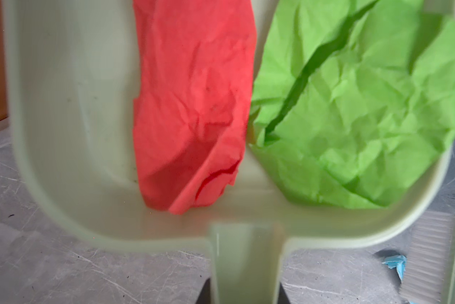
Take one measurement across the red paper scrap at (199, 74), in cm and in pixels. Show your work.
Real size ≈ 3.6 cm
Edge pixels: (141, 77), (252, 73)
Apparent size = sqrt((252 - 141)^2 + (77 - 73)^2) = 111 px
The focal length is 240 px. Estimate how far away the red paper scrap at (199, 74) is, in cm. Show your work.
Depth = focal length * real size / apparent size = 240 * 3.6 / 111 = 7.8 cm
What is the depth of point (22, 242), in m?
0.429
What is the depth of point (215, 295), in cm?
6.8
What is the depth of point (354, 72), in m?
0.075
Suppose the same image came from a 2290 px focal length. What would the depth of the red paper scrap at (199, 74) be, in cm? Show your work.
Depth = focal length * real size / apparent size = 2290 * 3.6 / 111 = 74.3 cm
